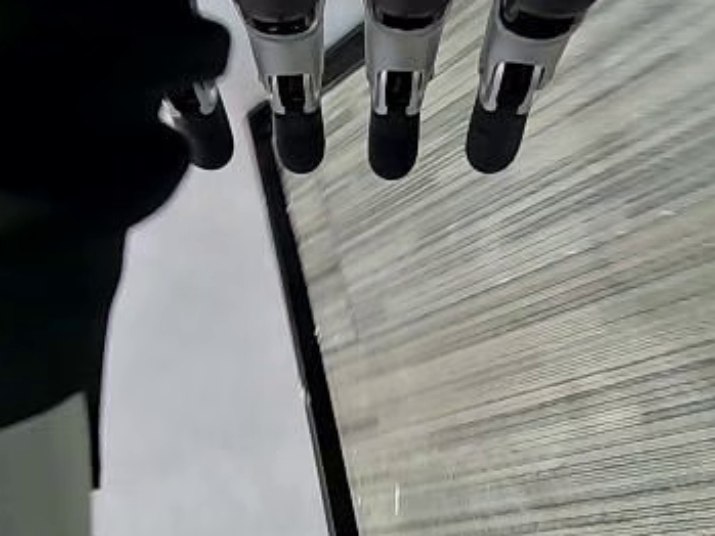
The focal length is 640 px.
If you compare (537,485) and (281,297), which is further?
(281,297)

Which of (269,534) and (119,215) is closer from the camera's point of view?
(119,215)

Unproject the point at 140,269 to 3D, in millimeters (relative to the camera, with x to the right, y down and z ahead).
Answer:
(-246, 2, 727)

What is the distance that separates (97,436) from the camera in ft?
0.28

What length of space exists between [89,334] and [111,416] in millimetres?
624

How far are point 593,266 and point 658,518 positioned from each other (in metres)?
0.26

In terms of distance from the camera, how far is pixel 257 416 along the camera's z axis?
774mm

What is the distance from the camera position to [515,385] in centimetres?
73.3

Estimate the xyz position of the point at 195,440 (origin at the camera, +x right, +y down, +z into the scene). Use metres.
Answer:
(-0.180, 0.193, 0.703)

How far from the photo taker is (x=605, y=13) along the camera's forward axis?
721 millimetres

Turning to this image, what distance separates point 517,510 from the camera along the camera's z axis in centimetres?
71.5

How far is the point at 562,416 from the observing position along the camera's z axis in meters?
0.70

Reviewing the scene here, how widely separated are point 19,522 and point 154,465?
0.63 meters

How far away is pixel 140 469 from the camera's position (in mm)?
642

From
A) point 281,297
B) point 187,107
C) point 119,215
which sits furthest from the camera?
point 281,297

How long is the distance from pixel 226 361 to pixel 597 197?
1.505 ft

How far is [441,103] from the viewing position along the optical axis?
840mm

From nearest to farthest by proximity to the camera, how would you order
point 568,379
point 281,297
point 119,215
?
point 119,215 → point 568,379 → point 281,297

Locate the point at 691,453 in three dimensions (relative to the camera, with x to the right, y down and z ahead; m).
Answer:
(0.322, 0.180, 0.621)

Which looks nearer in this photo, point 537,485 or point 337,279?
point 537,485

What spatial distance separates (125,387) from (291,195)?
407 millimetres

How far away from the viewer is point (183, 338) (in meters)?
0.74

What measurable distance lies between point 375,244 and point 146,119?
807 millimetres
